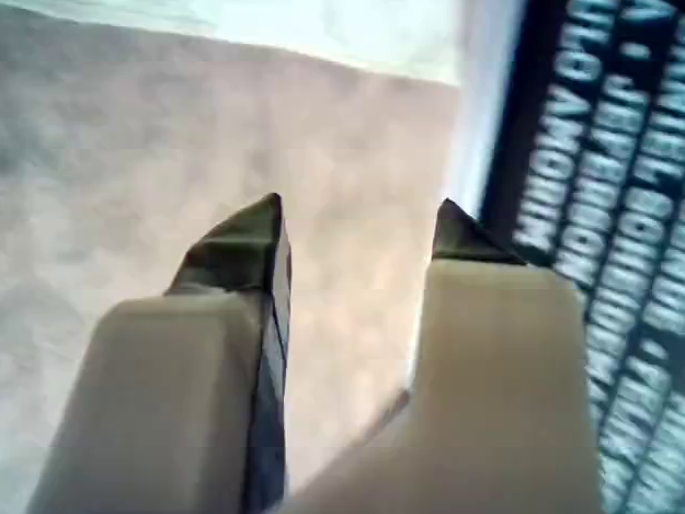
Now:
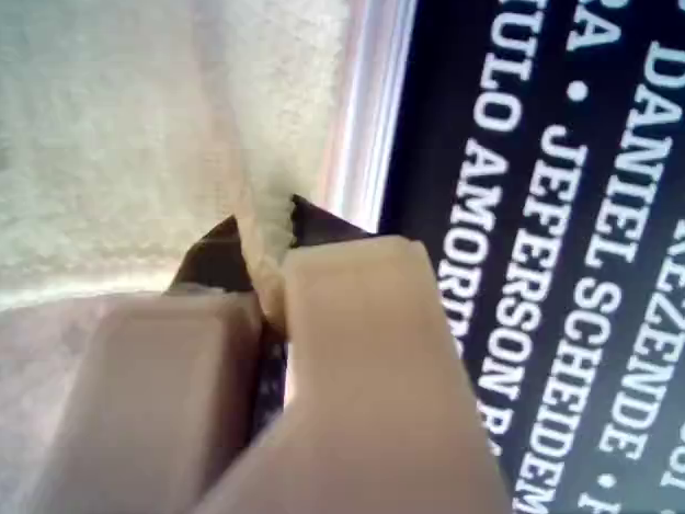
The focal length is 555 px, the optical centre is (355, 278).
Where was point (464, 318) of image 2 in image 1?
[545, 218]
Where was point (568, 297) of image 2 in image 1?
[627, 207]
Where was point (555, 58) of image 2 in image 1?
[628, 28]
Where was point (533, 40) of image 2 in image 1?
[613, 15]
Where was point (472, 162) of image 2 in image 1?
[562, 104]
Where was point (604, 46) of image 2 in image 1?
[666, 19]
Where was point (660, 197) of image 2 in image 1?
out of view
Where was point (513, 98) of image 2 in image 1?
[595, 57]
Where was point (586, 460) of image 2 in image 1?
[634, 335]
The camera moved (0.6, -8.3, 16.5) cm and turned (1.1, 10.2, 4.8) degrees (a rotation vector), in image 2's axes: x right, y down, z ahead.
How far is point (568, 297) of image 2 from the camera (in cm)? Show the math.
In image 1: (627, 207)
Lens distortion: small
With the camera's turn undone = (627, 207) rotated by (-1.1, -10.2, -4.8) degrees = (507, 205)
Parallax in y = 205 - 297 = -92 px
Pixels from centre = 205 - 278 = -73 px
Depth = (focal length × move down - pixels from centre × move ahead) / parallax = (555 × (-8.3) - (-73) × 16.5) / (-92) = (-4606.5 - (-1204.5)) / (-92) = -3402 / (-92) = 37.0 cm
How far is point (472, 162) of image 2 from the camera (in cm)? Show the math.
In image 1: (562, 104)
Lens distortion: small
With the camera's turn undone = (562, 104) rotated by (-1.1, -10.2, -4.8) degrees = (441, 111)
Parallax in y = 111 - 162 = -51 px
Pixels from centre = 111 - 278 = -167 px
Depth = (focal length × move down - pixels from centre × move ahead) / parallax = (555 × (-8.3) - (-167) × 16.5) / (-51) = (-4606.5 - (-2755.5)) / (-51) = -1851 / (-51) = 36.3 cm
